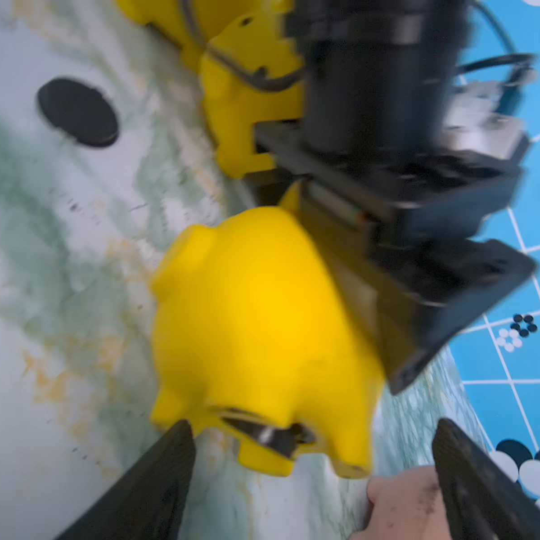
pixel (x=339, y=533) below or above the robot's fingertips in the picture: Below.
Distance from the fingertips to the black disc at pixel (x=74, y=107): 185 mm.
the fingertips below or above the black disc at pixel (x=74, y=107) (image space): Below.
